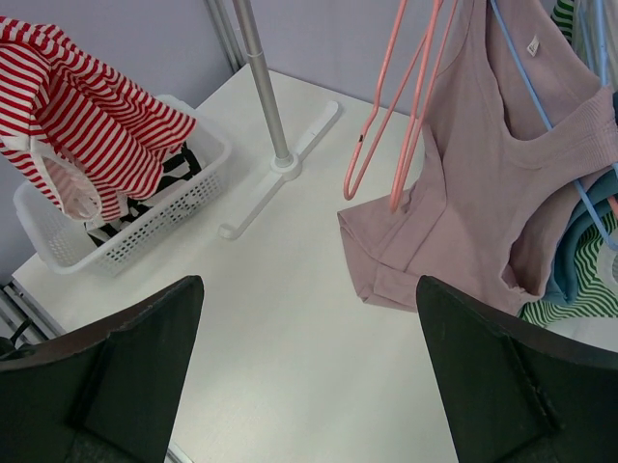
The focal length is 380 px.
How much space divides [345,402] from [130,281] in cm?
42.1

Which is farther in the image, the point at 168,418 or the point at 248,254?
the point at 248,254

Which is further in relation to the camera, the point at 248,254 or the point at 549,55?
the point at 248,254

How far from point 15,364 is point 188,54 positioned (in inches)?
36.87

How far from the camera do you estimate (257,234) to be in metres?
0.670

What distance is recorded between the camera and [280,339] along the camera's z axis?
564 millimetres

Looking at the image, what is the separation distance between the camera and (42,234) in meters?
0.617

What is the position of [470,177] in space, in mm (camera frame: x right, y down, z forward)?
(211, -77, 504)

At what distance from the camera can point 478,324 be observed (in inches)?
3.77

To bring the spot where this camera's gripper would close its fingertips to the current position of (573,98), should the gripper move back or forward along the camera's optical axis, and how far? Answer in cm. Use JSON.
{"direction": "forward", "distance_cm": 11.8}

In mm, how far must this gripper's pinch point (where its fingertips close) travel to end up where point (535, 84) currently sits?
292

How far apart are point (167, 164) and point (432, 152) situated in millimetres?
464

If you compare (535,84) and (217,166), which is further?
(217,166)

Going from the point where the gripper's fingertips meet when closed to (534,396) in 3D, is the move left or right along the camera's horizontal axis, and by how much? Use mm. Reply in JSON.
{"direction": "right", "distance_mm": 44}

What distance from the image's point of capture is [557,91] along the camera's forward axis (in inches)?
11.25

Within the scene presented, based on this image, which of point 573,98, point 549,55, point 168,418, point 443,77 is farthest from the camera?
point 443,77

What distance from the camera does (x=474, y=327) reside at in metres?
0.098

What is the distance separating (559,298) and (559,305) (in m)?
0.015

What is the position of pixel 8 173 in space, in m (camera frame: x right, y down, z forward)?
(-0.548, -0.113, 0.673)

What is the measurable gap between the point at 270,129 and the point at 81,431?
0.611m

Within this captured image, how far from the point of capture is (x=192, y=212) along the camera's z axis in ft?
2.310

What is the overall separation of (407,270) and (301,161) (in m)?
0.304

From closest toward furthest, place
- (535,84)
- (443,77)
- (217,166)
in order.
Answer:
(535,84) → (443,77) → (217,166)

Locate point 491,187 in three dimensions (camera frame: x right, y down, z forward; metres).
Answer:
(0.207, -0.056, 0.435)

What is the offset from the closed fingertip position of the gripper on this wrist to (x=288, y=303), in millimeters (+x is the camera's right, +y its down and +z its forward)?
(-37, 87, 443)

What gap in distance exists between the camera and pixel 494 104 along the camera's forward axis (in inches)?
15.36

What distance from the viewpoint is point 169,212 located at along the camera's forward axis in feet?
2.118
